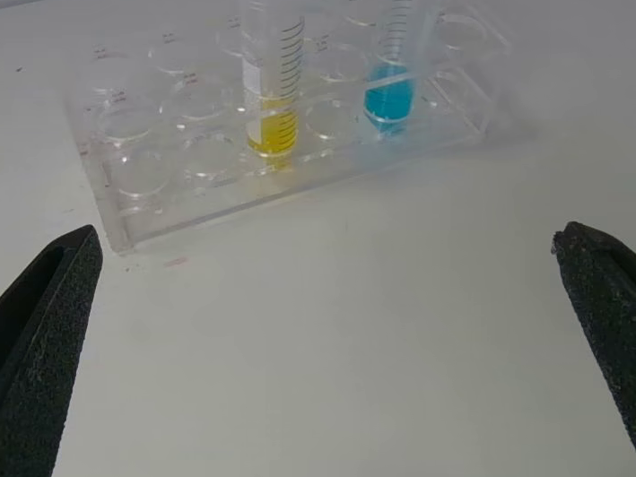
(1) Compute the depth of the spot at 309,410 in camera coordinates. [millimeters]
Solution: about 274 mm
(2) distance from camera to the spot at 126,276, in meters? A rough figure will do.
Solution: about 0.31 m
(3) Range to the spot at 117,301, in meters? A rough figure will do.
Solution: about 0.30 m
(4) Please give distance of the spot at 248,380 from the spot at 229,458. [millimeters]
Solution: about 39 mm
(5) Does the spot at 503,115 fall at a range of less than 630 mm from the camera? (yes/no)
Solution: yes
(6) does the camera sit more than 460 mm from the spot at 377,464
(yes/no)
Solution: no
